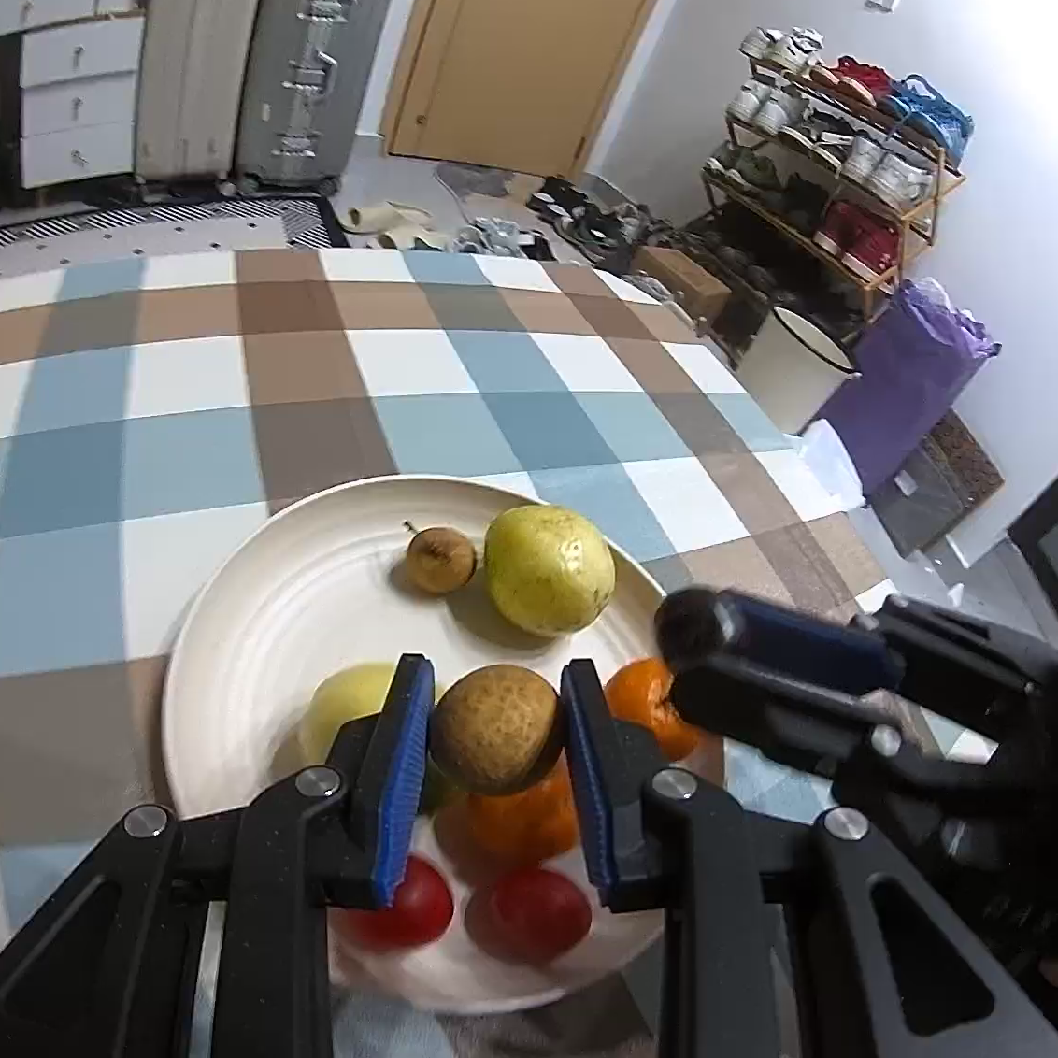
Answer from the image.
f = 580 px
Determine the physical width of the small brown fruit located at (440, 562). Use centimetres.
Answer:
2.7cm
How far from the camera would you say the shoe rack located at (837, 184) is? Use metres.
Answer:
1.159m
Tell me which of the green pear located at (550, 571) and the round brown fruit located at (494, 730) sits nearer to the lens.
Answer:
The round brown fruit
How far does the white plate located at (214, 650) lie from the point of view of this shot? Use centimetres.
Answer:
17.0cm
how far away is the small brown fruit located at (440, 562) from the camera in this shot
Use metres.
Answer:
0.215m
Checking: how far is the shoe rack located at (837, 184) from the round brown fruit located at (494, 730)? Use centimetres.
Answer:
170.5cm
